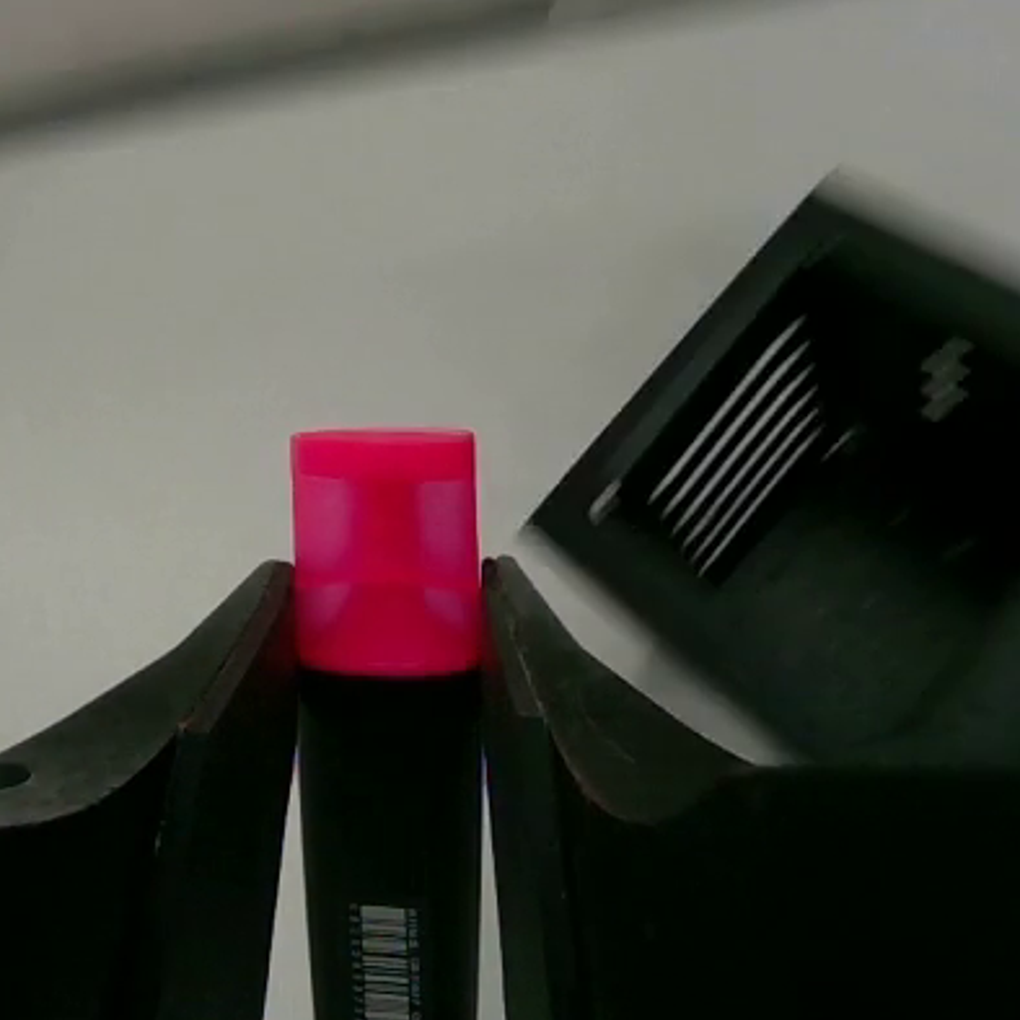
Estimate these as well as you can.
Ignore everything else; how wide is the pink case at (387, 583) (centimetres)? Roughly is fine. roughly 2 cm
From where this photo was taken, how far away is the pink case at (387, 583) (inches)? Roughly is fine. I'd say 5 in.
